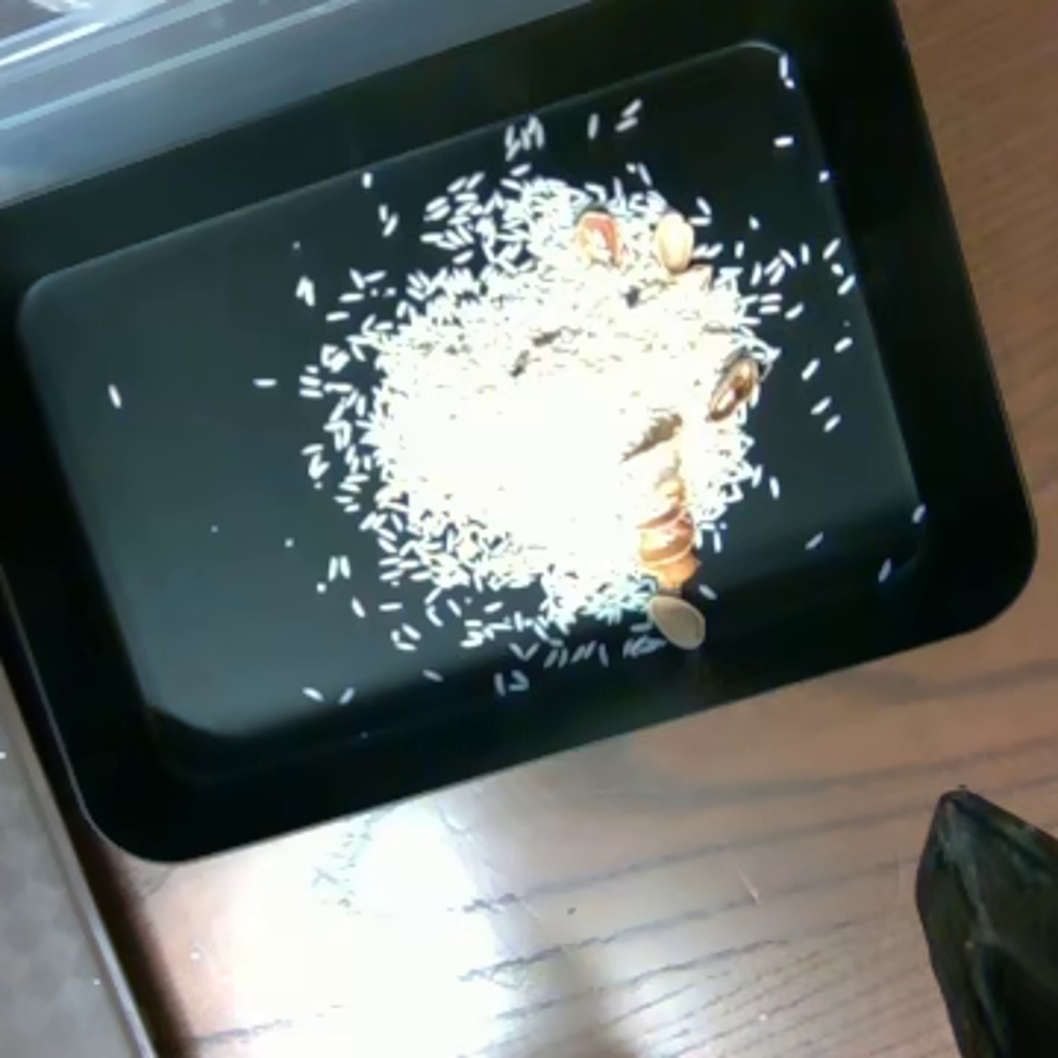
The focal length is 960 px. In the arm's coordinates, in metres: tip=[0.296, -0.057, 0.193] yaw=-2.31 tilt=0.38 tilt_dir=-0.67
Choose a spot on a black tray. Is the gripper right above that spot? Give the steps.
Black tray: at (183, 677)
Where the gripper would land: (457, 606)
Offset right in the image ≈ -0.086 m
Offset up in the image ≈ -0.024 m
Image right, in the arm's axes = (cos(yaw), sin(yaw)) = (cos(-2.31), sin(-2.31)) = (-0.674, -0.739)
Image up, in the arm's axes = (-sin(yaw), cos(yaw)) = (0.739, -0.674)
Move = offset right × image right + offset up × image up = -0.086 × (-0.674, -0.739) + (-0.024) × (0.739, -0.674) = (0.040, 0.080) m
New position = tip + move = (0.296, -0.057) + (0.040, 0.080) = (0.336, 0.023) m
Distance to move = √(0.040² + 0.080²) = 0.089 m
Lined up (within 0.02 m)? 0.089 ≥ 0.02, so no
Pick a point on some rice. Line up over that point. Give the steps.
Rice: at (506, 442)
Where the gripper would land: (457, 606)
Offset right in the image ≈ 0.015 m
Offset up in the image ≈ 0.050 m
Image right, in the arm's axes = (cos(yaw), sin(yaw)) = (cos(-2.31), sin(-2.31)) = (-0.674, -0.739)
Image up, in the arm's axes = (-sin(yaw), cos(yaw)) = (0.739, -0.674)
Move = offset right × image right + offset up × image up = 0.015 × (-0.674, -0.739) + 0.050 × (0.739, -0.674) = (0.027, -0.045) m
New position = tip + move = (0.296, -0.057) + (0.027, -0.045) = (0.323, -0.102) m
Distance to move = √(0.027² + (-0.045)²) = 0.052 m
Lined up before moving (within 0.02 m)? 0.052 ≥ 0.02, so no
